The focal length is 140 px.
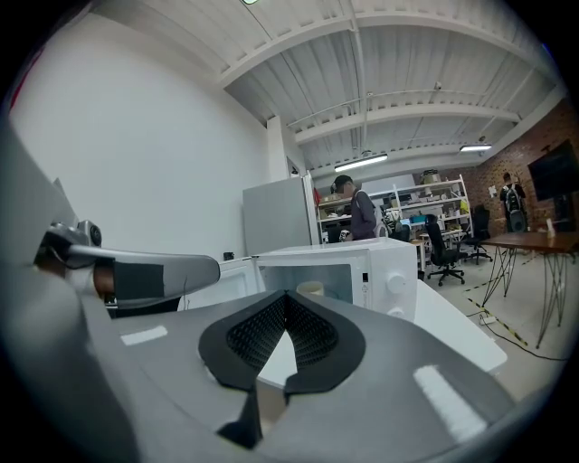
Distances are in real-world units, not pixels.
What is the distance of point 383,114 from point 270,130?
5.544 feet

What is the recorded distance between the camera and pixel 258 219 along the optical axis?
3.032ft

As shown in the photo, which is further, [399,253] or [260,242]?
[260,242]

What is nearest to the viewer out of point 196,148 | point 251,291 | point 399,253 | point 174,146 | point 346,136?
point 399,253

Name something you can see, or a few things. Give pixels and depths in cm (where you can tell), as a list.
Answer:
- cup [309, 290]
- microwave [391, 272]: 21.7 cm
- person [362, 212]: 112.1 cm

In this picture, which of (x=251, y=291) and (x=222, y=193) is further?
(x=222, y=193)

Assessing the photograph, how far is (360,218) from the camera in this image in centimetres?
114.5

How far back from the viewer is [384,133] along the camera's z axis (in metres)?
1.970

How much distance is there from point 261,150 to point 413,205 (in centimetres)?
316.2

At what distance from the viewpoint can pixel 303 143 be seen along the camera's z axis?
2130mm

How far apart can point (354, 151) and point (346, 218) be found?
1561mm

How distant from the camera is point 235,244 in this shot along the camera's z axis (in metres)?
0.963

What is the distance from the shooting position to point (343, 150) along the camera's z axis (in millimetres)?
2606

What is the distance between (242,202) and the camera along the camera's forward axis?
1091 mm

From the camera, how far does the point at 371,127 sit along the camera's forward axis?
1.875 m

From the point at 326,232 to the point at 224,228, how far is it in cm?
263.0

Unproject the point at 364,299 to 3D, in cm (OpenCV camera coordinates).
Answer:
(16.2, 15.8, 25.4)

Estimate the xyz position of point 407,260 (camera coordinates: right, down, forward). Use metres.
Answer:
(0.220, 0.064, 0.204)
